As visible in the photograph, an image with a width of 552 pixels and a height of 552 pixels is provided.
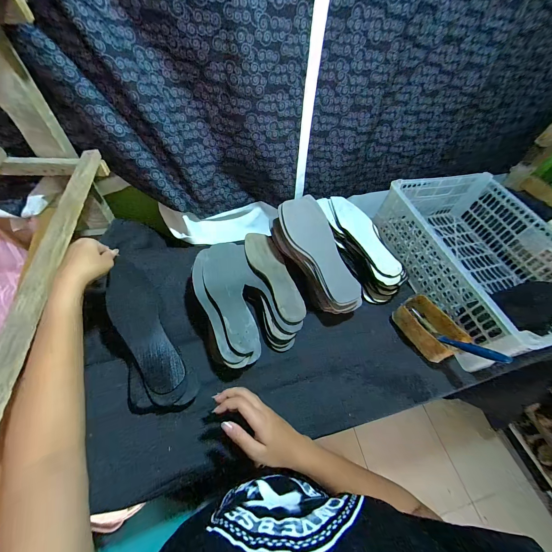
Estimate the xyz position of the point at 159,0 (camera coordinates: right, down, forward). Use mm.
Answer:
(-192, -456, 414)

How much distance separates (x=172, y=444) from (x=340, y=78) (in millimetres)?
796

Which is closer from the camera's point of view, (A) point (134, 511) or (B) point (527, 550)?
(B) point (527, 550)

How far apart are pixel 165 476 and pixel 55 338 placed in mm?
271

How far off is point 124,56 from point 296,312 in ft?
1.823

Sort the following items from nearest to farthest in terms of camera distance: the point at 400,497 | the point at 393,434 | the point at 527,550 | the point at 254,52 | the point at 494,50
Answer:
the point at 527,550, the point at 400,497, the point at 254,52, the point at 494,50, the point at 393,434

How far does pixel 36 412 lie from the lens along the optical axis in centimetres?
25.0

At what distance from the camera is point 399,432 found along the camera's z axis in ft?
3.873

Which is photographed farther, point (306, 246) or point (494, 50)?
point (494, 50)

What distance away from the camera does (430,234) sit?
53.4cm

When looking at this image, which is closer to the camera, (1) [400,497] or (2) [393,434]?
(1) [400,497]

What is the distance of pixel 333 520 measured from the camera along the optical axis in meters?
0.235

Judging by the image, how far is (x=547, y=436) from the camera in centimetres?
86.2

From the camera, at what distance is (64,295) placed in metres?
0.309

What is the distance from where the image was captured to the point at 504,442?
107.0cm

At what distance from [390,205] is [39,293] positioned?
70.8 cm

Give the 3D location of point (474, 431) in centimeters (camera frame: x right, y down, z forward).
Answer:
(92.6, 72.5, 117.0)

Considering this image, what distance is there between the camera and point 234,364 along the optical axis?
16.88 inches

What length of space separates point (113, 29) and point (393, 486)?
86.5 centimetres

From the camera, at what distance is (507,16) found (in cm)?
55.3

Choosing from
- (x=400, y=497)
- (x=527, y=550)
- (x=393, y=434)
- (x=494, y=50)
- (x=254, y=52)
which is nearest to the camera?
(x=527, y=550)

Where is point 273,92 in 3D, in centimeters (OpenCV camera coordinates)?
(-0.4, -39.2, 53.5)

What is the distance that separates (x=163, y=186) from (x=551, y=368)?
1.169m
